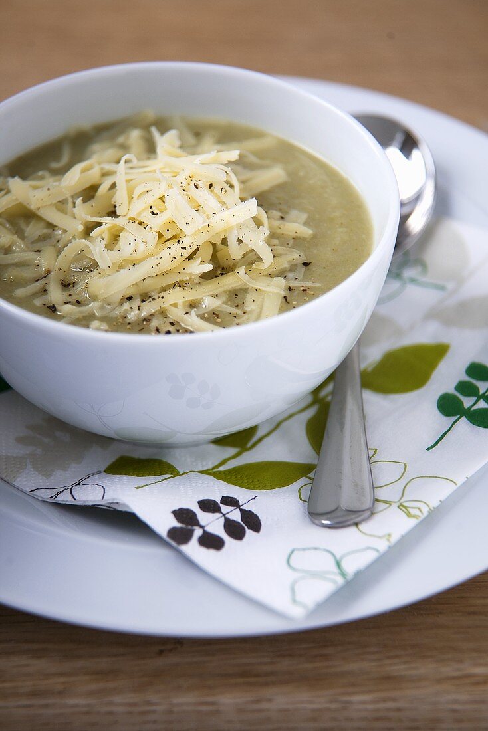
Relative to the camera, the metal spoon sits at a depth of 44.6 centimeters.
